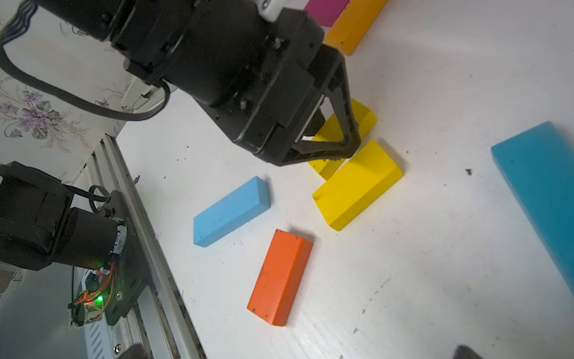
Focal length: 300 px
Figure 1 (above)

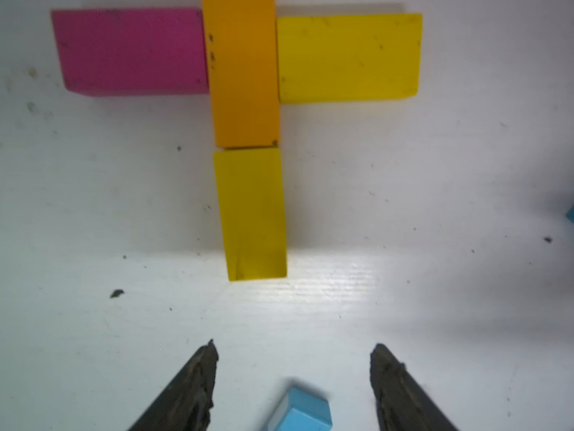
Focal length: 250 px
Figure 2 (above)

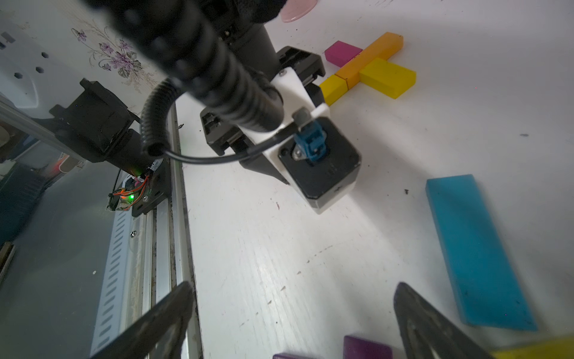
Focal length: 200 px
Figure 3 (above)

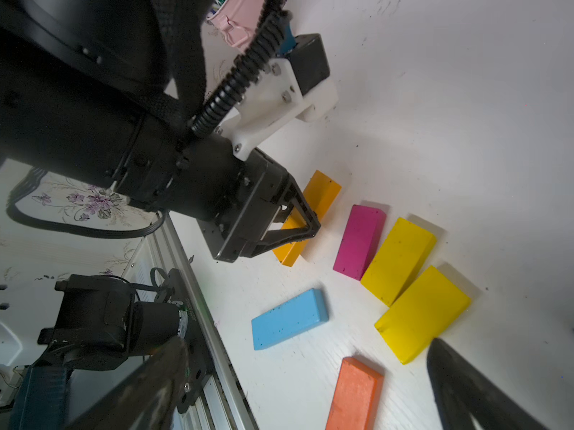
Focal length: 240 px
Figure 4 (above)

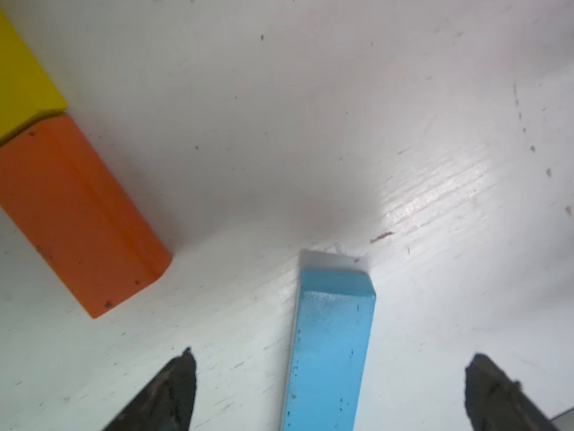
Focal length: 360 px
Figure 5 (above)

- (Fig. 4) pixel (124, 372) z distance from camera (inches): 17.5
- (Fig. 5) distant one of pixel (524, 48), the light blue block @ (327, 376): light blue block @ (327, 376)
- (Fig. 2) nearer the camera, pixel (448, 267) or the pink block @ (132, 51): pink block @ (132, 51)
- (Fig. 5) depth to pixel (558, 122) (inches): 4.8
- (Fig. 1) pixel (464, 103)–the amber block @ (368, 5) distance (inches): 5.2
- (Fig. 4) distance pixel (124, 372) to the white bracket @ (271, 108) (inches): 20.1
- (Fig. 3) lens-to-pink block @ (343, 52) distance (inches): 11.7
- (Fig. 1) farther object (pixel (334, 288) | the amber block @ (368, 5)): amber block @ (368, 5)
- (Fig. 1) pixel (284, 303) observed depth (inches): 8.4
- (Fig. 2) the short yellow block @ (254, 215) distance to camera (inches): 4.8
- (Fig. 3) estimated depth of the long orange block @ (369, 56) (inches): 10.5
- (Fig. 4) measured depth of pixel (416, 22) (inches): 9.8
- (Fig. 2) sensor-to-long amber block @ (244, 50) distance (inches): 4.2
